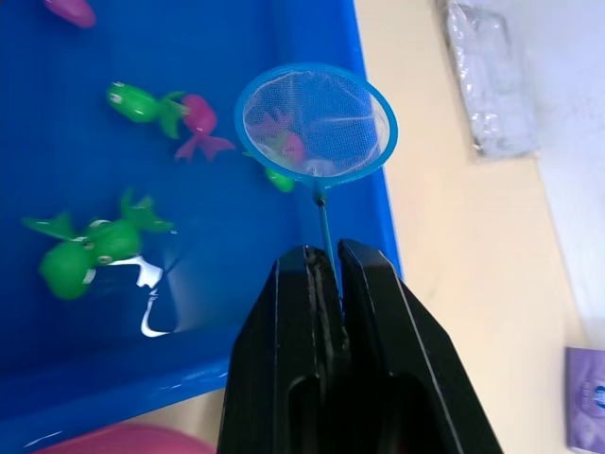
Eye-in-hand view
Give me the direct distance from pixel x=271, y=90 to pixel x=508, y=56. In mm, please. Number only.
403

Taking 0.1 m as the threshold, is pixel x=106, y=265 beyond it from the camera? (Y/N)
Y.

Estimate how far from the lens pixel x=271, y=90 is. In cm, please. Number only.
17.2

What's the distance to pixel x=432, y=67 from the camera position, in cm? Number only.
37.9

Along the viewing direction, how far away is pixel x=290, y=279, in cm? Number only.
7.2

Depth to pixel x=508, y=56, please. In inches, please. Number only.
17.4

